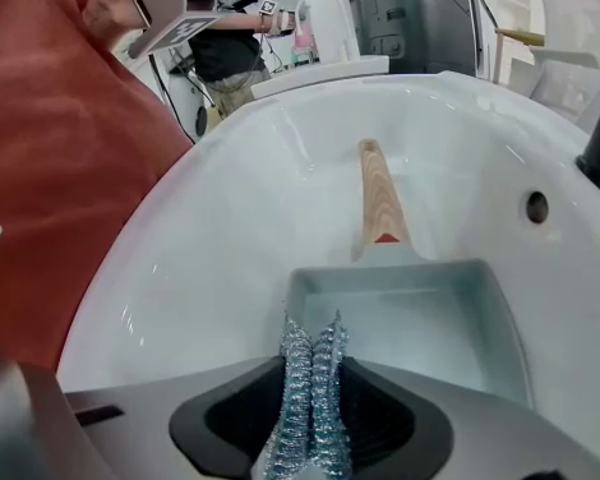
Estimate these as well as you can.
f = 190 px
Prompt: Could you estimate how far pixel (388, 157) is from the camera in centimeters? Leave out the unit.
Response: 25.9

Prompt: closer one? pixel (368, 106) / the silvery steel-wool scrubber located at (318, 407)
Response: silvery steel-wool scrubber located at (318, 407)

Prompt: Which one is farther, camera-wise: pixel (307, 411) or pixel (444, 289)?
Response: pixel (444, 289)

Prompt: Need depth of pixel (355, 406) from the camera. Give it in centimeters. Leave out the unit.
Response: 6.4

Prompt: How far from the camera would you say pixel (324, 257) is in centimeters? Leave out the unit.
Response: 19.0

